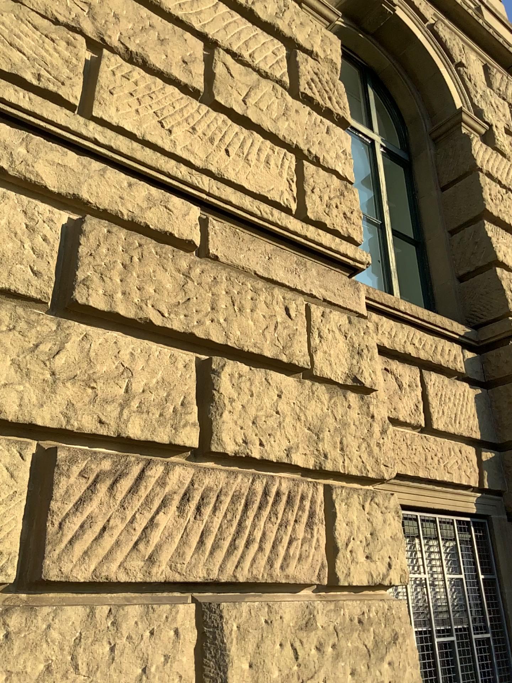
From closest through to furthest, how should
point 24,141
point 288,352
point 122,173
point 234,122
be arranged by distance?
point 24,141 < point 122,173 < point 288,352 < point 234,122

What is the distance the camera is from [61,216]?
238cm

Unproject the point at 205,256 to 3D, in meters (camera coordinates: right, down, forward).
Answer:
(-0.24, -0.38, 2.77)

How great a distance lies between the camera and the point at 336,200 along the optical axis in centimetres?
365

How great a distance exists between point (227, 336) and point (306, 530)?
3.08ft

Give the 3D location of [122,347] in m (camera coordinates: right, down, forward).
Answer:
(-0.53, 0.05, 2.29)

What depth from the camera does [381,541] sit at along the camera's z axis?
2.74 metres

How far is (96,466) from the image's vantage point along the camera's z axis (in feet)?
6.59

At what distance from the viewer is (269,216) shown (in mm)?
3203

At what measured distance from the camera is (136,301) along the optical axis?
2.40m

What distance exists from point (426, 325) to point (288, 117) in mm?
1816

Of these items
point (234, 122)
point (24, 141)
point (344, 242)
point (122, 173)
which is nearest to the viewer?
point (24, 141)

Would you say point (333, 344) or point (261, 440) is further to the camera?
point (333, 344)

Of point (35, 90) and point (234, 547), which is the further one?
point (35, 90)

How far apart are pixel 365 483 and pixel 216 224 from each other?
1.58 m

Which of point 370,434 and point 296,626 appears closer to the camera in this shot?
point 296,626

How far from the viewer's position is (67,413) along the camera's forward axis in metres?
2.03

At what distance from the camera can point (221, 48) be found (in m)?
3.47

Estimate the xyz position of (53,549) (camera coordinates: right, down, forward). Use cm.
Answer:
(-65, 70, 184)

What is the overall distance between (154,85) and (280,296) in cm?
130

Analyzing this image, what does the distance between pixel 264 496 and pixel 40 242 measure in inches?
54.8

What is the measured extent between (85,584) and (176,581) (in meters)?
0.34

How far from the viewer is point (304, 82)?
3943 mm
